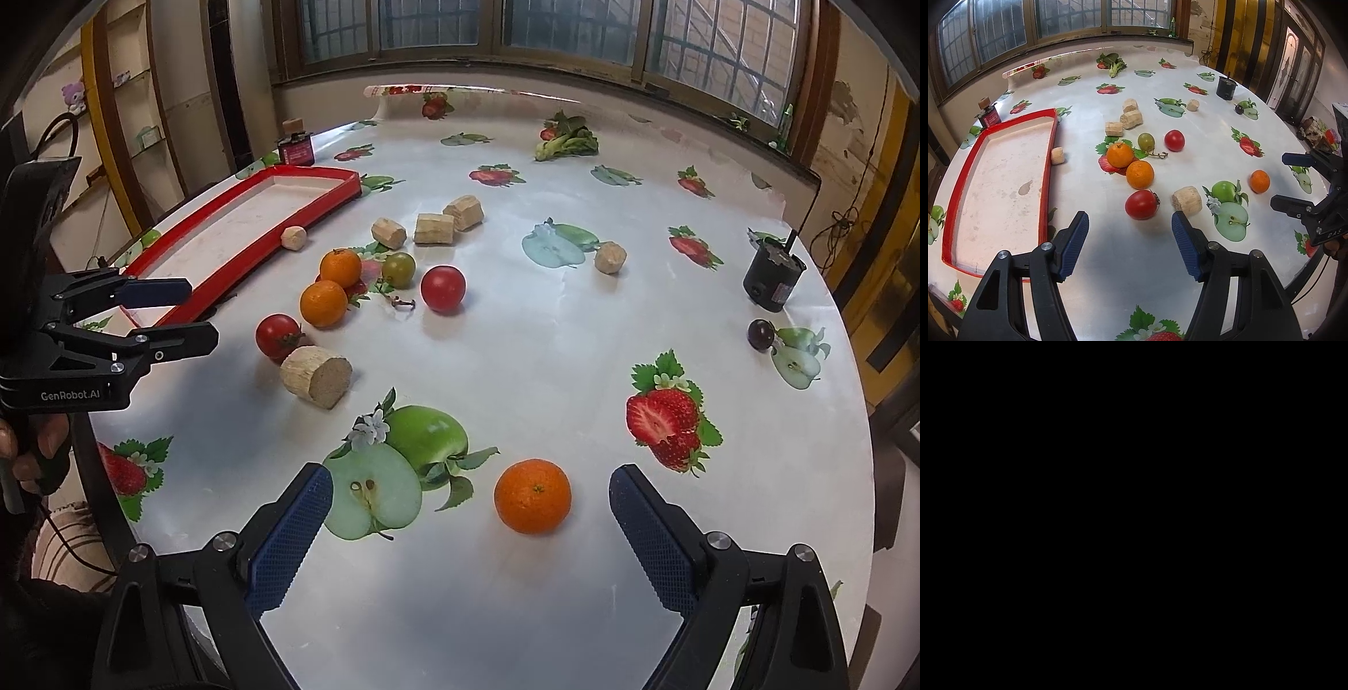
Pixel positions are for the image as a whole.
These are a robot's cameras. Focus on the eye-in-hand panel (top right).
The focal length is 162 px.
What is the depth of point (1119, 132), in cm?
25.5
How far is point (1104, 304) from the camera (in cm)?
11.8
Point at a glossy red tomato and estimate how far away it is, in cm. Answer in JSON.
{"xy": [1141, 204], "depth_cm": 16.2}
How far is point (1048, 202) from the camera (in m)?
0.188
